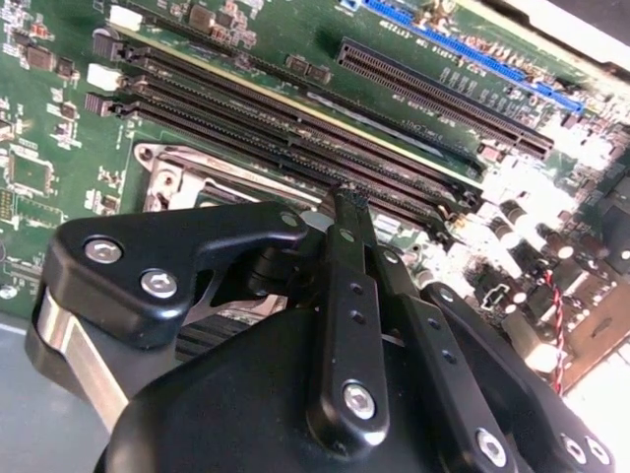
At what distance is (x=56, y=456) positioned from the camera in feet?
0.55

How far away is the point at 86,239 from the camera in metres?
0.07

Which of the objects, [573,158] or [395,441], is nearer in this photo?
[395,441]

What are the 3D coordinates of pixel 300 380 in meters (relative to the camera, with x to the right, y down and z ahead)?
(-0.002, 0.027, 0.070)

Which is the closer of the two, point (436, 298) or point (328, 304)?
point (328, 304)

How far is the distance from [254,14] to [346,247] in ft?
0.29

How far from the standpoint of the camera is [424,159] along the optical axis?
0.13m

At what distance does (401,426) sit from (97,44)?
140 millimetres

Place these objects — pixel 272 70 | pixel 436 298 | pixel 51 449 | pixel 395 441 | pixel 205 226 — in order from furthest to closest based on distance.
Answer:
pixel 51 449 > pixel 272 70 > pixel 436 298 > pixel 205 226 > pixel 395 441

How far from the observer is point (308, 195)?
168 millimetres

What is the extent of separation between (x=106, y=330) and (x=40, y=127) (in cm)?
13.0

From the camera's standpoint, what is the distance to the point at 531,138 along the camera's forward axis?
0.479 ft

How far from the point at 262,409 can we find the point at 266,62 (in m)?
0.12

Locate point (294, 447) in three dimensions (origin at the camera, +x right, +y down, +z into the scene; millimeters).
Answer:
(-3, 32, 59)

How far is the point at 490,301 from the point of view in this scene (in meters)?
0.18

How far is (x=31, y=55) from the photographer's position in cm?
14.1

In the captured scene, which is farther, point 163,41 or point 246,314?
point 246,314

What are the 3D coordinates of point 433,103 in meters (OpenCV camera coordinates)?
(0.043, -0.047, 0.140)

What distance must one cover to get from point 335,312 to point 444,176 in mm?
100

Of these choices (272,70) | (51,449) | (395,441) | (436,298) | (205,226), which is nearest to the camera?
(395,441)

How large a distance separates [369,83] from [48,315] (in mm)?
126

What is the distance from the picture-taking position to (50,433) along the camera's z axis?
0.17 m

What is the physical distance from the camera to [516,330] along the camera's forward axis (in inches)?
7.52
